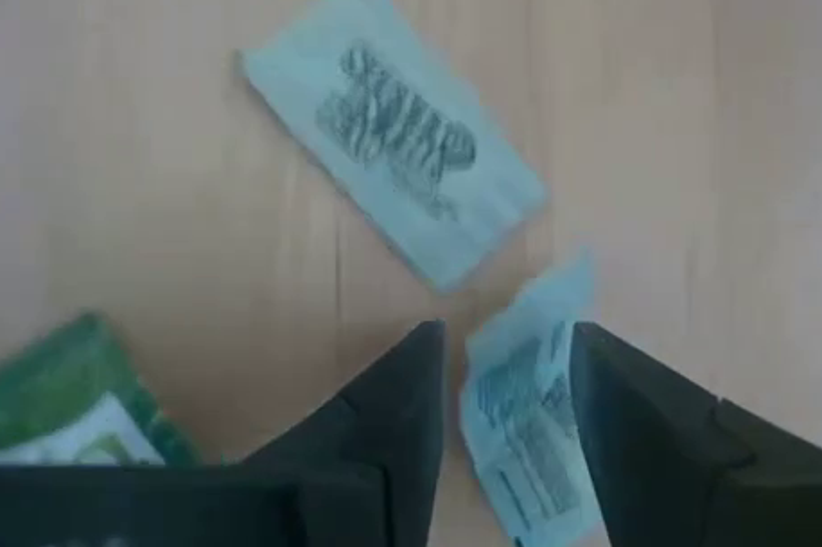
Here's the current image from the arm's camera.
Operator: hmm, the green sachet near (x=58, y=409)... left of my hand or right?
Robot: Left!
